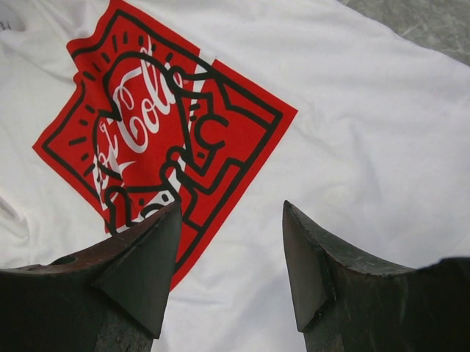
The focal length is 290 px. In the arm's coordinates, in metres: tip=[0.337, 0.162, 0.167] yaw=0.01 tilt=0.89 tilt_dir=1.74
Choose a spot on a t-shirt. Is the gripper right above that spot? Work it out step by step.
T-shirt: pixel (229, 109)
Where the gripper would land: (266, 192)
Offset right in the picture ≈ -0.039 m
Offset up in the picture ≈ 0.087 m
Picture right, in the arm's axes = (cos(yaw), sin(yaw)) = (cos(0.01), sin(0.01)) = (1.000, 0.010)
Picture up, in the arm's axes = (-sin(yaw), cos(yaw)) = (-0.010, 1.000)
Move = offset right × picture right + offset up × picture up = -0.039 × (1.000, 0.010) + 0.087 × (-0.010, 1.000) = (-0.040, 0.087) m
New position = tip + move = (0.337, 0.162) + (-0.040, 0.087) = (0.297, 0.249) m
Length of the move = √((-0.040)² + 0.087²) = 0.096 m
Lined up (within 0.02 m)? 0.096 ≥ 0.02, so no
